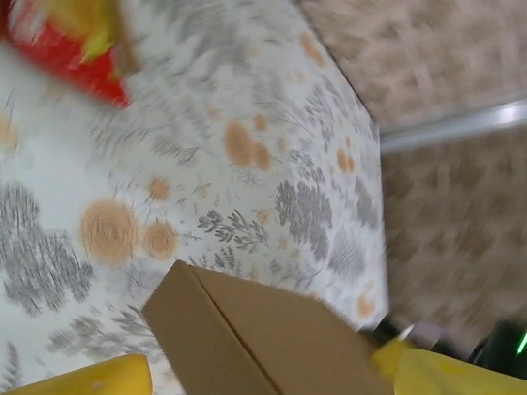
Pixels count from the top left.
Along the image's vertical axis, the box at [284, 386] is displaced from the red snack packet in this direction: down.
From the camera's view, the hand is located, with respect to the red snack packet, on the right.
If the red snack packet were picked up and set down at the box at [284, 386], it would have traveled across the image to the right.
